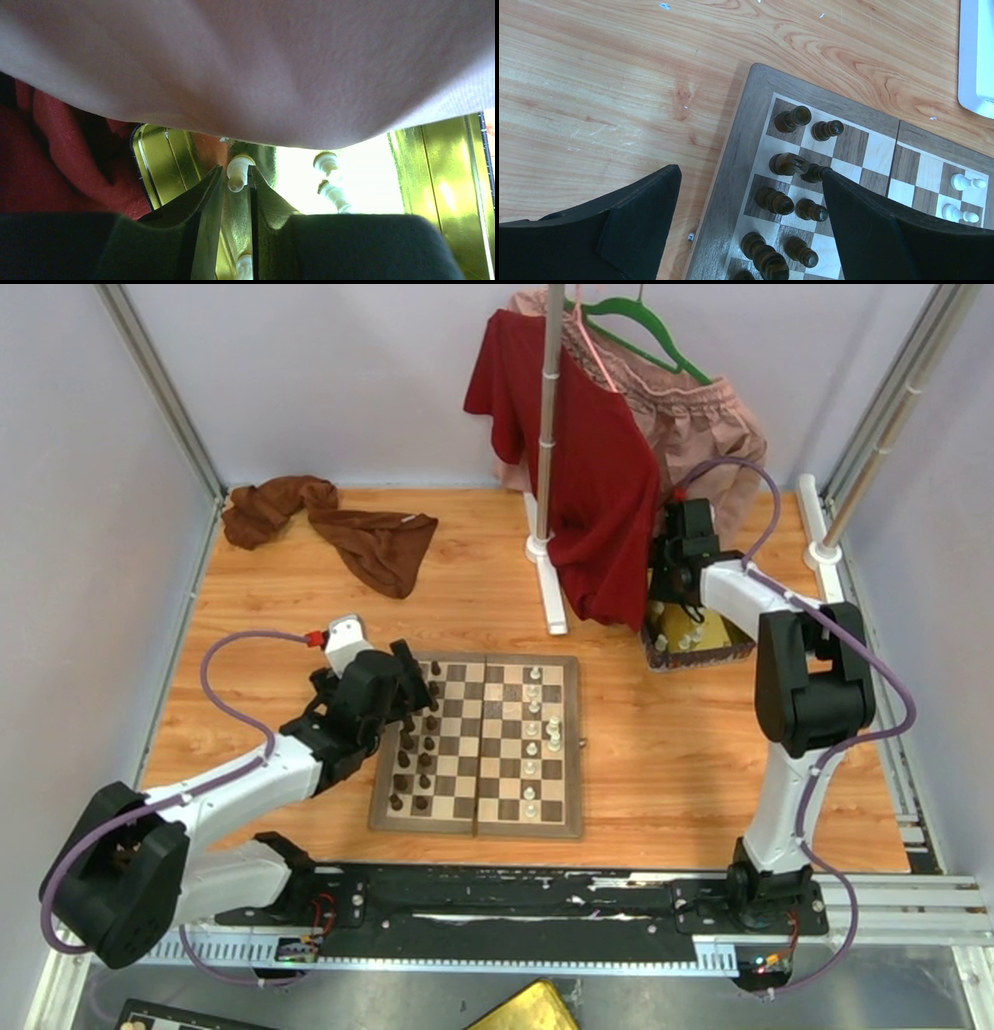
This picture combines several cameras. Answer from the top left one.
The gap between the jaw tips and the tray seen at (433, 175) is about 135 millimeters.
